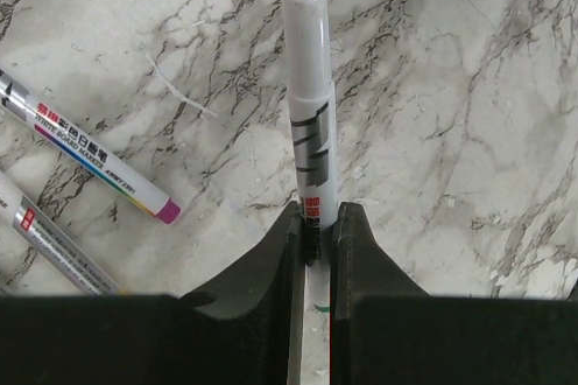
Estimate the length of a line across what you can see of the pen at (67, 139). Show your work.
Physical size ≈ 1.0 cm
Opposite edges: (61, 148), (77, 126)
Size in the image = √((77 − 61)² + (148 − 126)²) = 27 px
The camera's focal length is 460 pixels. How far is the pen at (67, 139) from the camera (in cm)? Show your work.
Depth = focal length × physical size / size in the image = 460 × 1.0 / 27 = 17.0 cm
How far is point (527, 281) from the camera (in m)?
0.333
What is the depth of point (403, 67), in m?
0.263
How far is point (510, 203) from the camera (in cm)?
31.9
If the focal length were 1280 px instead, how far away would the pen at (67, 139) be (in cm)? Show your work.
Depth = focal length × physical size / size in the image = 1280 × 1.0 / 27 = 47.4 cm
